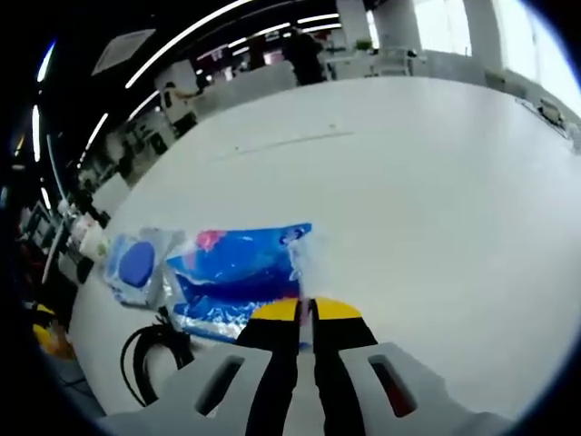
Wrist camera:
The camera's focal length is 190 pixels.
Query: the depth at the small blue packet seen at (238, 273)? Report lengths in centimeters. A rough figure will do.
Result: 14 cm
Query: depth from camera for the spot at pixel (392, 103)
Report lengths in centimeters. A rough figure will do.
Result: 36 cm
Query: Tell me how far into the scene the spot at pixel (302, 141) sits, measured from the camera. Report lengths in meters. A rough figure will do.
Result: 0.31 m
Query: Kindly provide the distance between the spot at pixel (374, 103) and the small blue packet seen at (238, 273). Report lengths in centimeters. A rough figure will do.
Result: 45 cm
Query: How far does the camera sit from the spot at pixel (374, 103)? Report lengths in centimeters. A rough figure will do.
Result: 38 cm
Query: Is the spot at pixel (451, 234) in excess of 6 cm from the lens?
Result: Yes
